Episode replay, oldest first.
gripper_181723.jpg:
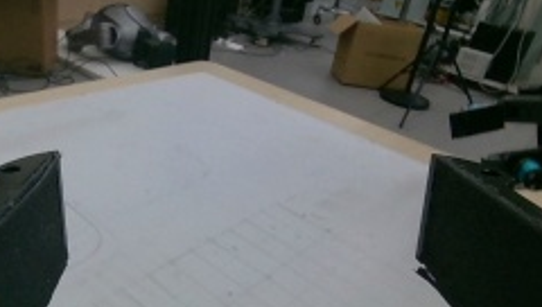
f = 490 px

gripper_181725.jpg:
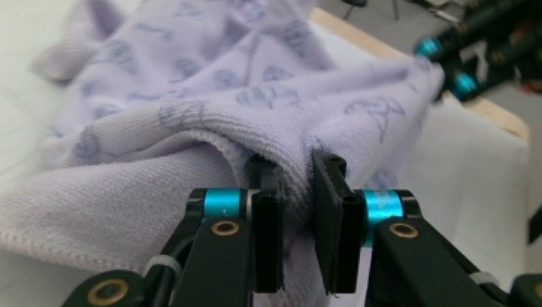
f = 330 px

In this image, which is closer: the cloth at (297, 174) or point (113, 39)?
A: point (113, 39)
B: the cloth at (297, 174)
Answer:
B
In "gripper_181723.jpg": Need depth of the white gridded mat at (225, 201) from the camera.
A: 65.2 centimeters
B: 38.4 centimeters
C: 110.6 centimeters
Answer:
B
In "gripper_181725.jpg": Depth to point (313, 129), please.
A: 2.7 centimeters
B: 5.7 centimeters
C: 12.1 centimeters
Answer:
C
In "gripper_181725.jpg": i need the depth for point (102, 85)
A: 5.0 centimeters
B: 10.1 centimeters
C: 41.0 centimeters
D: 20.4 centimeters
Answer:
D
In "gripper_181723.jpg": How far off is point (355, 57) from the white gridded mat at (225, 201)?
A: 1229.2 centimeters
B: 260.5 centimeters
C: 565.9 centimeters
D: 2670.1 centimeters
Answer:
B
